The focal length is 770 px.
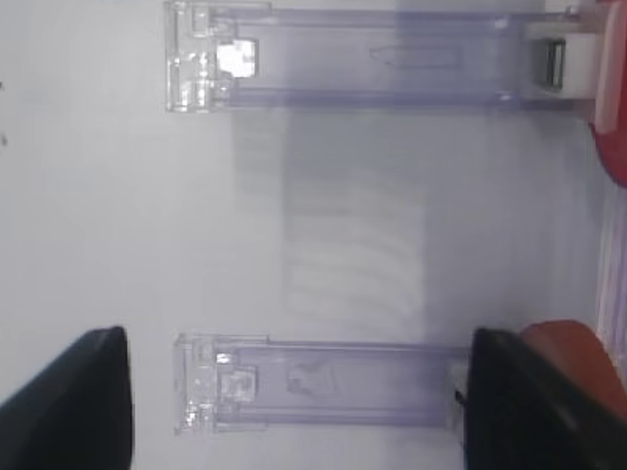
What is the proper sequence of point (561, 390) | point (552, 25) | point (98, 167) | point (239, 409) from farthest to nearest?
point (239, 409)
point (98, 167)
point (552, 25)
point (561, 390)

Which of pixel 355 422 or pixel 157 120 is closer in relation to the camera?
pixel 157 120

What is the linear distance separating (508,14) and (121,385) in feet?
0.686

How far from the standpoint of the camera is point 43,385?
3.83 inches

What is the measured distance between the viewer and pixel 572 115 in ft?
0.923

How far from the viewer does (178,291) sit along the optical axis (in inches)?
11.70

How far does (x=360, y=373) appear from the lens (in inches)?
12.10

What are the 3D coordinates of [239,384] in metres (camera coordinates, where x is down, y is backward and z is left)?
(0.059, -0.308, 0.029)

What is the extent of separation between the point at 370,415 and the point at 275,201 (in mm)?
95

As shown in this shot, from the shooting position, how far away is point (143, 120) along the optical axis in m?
0.278

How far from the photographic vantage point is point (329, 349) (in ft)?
1.000

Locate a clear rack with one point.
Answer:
[310,382]

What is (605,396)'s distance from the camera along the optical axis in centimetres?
22.4

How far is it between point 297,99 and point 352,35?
0.030 meters

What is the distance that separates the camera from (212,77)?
27.4 centimetres

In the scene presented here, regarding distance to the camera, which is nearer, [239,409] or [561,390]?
[561,390]

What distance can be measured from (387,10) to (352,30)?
0.014m

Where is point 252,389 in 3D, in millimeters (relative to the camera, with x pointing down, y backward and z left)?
(60, -309, 24)
